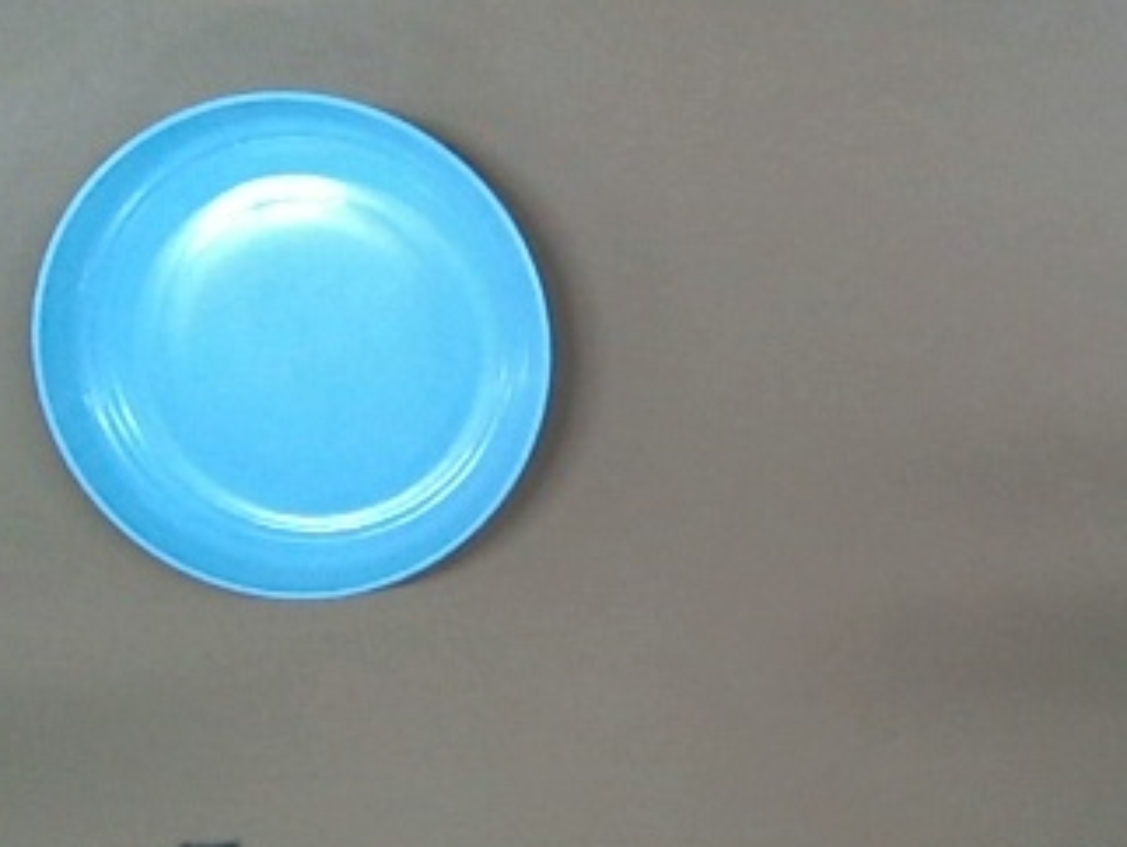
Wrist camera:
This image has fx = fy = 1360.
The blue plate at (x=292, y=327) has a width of 20 cm.
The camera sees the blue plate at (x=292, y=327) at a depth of 54 cm.
